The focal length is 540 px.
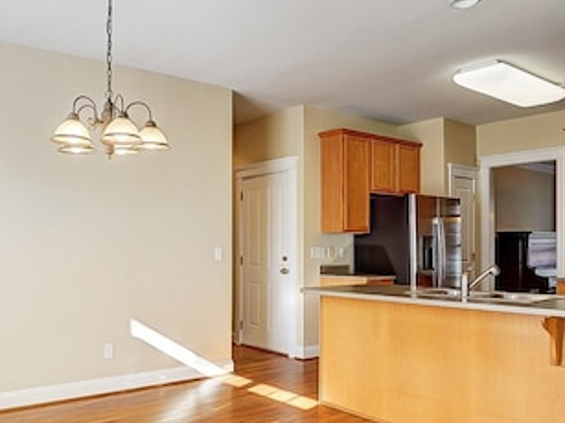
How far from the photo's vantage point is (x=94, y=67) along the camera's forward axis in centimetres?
414

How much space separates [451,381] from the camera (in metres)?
3.37

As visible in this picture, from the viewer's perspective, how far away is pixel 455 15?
148 inches

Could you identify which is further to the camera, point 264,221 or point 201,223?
point 264,221

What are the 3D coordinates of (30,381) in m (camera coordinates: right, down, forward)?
(-1.85, 1.25, 3.64)

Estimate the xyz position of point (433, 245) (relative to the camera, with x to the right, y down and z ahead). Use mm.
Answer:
(1560, 390, 6161)

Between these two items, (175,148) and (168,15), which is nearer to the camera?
(168,15)

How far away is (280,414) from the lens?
375cm

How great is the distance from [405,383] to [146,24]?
2874 mm

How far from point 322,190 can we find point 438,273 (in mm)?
1533

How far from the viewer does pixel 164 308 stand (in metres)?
4.46

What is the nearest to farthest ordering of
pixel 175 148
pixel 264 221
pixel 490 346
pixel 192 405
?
pixel 490 346
pixel 192 405
pixel 175 148
pixel 264 221

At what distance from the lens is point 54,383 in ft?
12.3

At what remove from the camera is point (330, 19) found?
370 cm

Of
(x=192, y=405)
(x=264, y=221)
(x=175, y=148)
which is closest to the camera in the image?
(x=192, y=405)

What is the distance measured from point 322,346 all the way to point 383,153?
286 centimetres

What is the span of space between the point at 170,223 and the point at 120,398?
1.50 meters

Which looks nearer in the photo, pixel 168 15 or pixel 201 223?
pixel 168 15

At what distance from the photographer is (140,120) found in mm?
4397

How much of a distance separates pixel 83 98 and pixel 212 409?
2.52m

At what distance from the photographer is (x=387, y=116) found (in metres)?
6.51

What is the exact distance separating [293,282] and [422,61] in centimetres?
246

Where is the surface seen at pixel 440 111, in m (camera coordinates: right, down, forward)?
(1.63, -1.05, 6.29)
